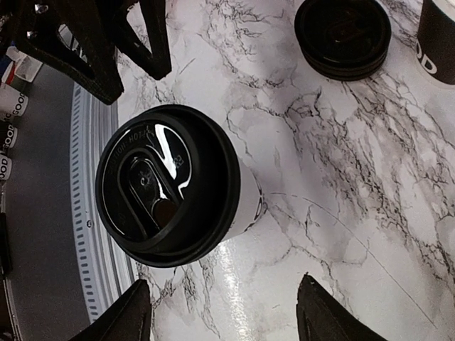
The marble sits 16.3cm from the gripper's fingertips.
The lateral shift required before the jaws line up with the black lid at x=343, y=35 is 11.4cm to the right.
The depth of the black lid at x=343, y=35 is 18.6cm.
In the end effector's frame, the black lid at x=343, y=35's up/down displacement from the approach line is 11.8cm up.
